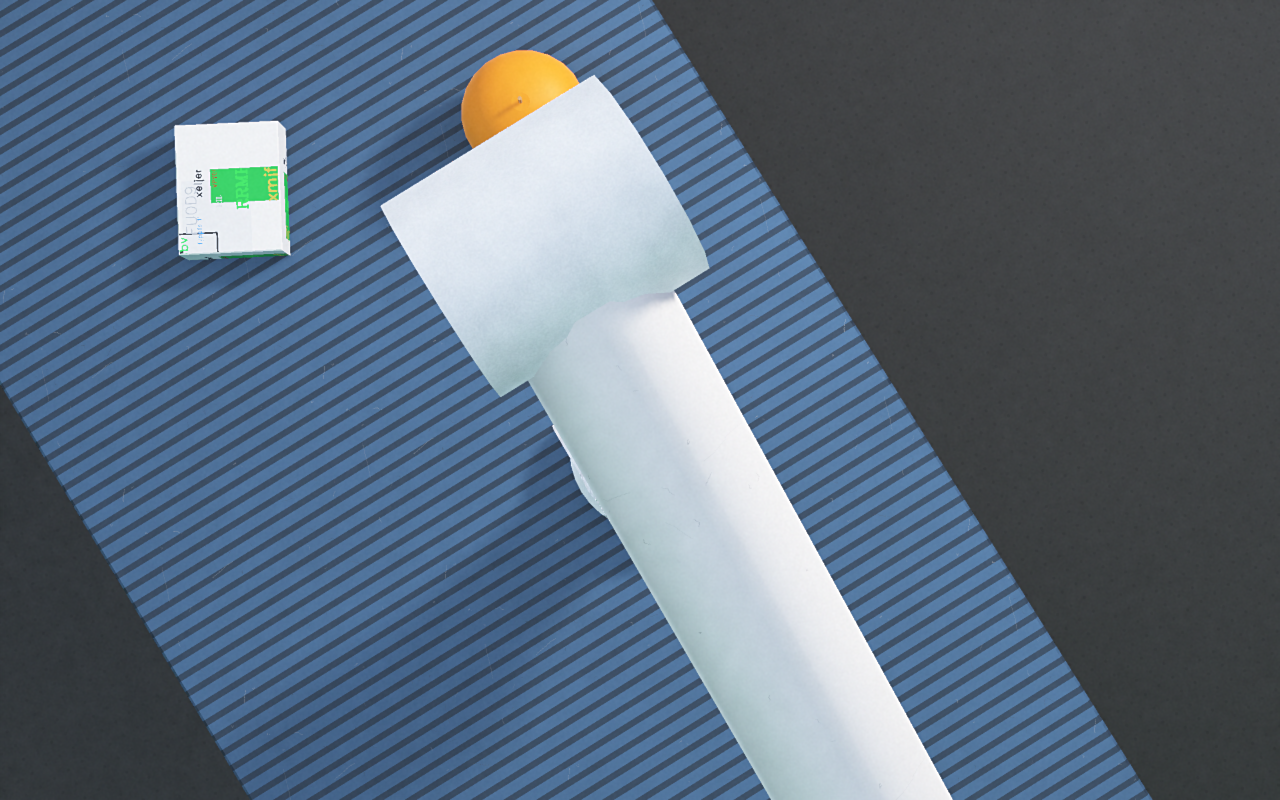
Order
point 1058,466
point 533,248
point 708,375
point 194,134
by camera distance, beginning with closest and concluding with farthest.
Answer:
point 533,248 → point 708,375 → point 194,134 → point 1058,466

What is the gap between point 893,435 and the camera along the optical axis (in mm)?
1223

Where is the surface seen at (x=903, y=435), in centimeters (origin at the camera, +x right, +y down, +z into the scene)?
(17.8, 2.4, 122.3)

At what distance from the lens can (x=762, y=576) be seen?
2.148ft

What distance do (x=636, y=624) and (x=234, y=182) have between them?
39.8 cm

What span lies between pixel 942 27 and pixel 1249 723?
0.79m

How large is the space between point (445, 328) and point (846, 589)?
12.70 inches

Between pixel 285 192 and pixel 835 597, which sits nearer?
pixel 835 597

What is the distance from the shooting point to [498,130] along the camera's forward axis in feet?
3.81

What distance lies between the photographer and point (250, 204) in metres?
1.20

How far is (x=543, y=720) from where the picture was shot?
1.21 m

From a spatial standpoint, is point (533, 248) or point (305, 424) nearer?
point (533, 248)

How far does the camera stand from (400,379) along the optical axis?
4.020 feet

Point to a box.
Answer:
(232,190)

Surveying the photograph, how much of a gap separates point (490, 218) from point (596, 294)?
0.04 metres

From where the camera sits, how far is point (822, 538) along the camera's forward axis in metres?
1.22

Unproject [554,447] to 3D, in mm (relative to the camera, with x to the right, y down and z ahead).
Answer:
(-58, 32, 1223)

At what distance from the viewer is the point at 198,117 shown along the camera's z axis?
1234 mm
